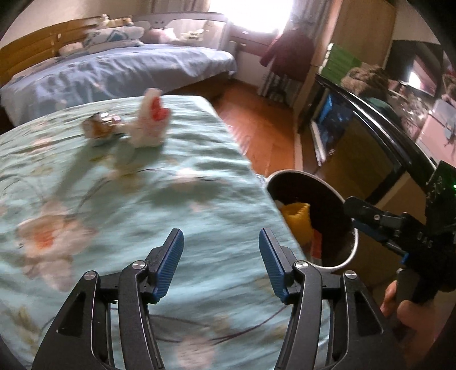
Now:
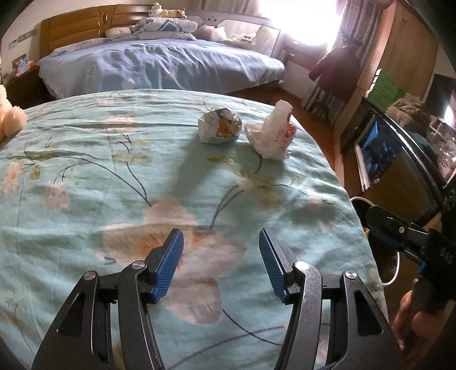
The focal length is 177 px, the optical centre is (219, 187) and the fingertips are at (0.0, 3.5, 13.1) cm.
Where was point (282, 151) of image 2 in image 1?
[153, 137]
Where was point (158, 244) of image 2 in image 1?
[44, 231]
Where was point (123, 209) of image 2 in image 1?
[31, 210]
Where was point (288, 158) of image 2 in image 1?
[169, 142]
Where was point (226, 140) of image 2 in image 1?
[106, 140]
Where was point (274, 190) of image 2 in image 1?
[137, 176]
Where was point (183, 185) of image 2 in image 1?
[66, 185]
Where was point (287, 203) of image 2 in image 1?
[148, 186]
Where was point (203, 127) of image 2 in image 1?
[85, 134]
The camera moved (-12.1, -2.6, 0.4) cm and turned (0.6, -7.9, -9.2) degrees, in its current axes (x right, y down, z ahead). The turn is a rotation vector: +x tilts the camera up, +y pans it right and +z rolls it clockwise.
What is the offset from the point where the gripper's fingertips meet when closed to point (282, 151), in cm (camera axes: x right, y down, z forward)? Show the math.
Match in image 1: (153, 137)
Lens distortion: too large to triangulate
Depth by eye ≈ 20.8 cm
Right of the camera ≈ 7.9 cm
Down from the camera ≈ -4.4 cm
Offset = (right, down, depth) − fingertips = (7.9, -4.4, 20.8) − (0.0, 3.5, 13.1) = (7.9, -7.9, 7.7) cm
Between the fingers? no
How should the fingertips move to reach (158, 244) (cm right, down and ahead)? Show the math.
Match in image 1: (44, 231)
Lens distortion: too large to triangulate
Depth by eye ≈ 12.5 cm
Right of the camera ≈ -4.7 cm
Down from the camera ≈ 4.4 cm
Offset = (right, down, depth) − fingertips = (-4.7, 4.4, 12.5) − (0.0, 3.5, 13.1) = (-4.7, 0.9, -0.6) cm
Between the fingers? maybe
